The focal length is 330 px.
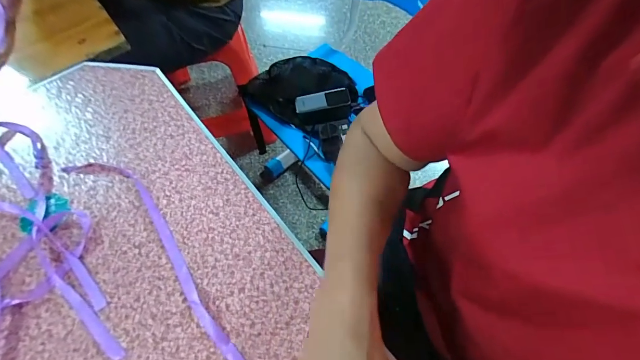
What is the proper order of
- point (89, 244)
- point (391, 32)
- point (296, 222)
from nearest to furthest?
point (89, 244)
point (296, 222)
point (391, 32)

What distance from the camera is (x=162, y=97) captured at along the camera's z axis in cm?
40.4

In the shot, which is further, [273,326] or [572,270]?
[273,326]

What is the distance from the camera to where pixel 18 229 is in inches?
12.76

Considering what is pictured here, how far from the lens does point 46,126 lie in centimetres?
37.9

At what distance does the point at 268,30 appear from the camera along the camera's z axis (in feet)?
5.18

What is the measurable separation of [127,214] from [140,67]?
8.07 inches

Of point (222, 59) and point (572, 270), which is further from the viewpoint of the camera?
point (222, 59)

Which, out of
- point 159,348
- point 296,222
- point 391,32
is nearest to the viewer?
point 159,348

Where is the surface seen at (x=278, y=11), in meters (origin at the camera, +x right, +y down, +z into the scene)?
(-0.226, -0.918, 1.783)

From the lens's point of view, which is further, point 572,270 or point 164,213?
point 164,213

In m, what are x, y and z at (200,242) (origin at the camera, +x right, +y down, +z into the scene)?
(-0.118, 0.061, 0.322)

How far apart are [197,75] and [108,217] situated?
1224 millimetres

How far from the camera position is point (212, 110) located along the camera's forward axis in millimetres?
1371

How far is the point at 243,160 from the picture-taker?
1222 millimetres

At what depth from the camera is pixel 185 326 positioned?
0.29 meters

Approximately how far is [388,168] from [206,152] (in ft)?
0.66

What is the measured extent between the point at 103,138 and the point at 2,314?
189 mm

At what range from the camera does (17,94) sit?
41.8 centimetres

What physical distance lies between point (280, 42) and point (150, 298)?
147.4cm

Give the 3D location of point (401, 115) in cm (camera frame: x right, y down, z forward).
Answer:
(7.0, -5.5, 28.0)

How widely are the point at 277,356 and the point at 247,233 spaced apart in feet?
0.37

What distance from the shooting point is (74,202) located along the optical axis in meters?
0.34
